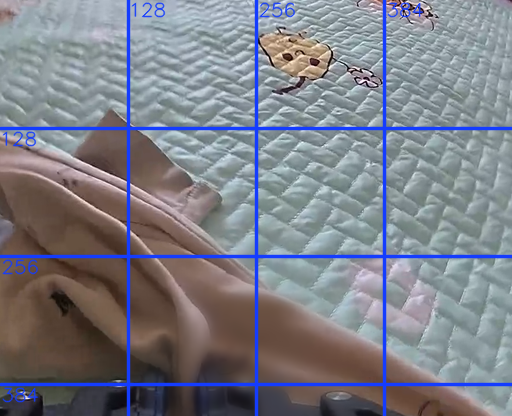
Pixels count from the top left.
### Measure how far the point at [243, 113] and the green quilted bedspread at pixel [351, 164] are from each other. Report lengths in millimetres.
Approximately 84 mm

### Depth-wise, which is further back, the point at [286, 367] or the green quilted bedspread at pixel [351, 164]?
The green quilted bedspread at pixel [351, 164]

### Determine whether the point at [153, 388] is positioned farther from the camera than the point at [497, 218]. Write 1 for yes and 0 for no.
0

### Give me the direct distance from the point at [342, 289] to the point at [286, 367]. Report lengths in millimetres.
Approximately 72 mm

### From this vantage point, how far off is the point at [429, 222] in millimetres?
Approximately 253 mm

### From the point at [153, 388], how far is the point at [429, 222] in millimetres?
Approximately 206 mm

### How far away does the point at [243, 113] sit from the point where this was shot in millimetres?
Approximately 306 mm

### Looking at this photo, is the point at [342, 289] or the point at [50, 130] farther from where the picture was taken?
The point at [50, 130]

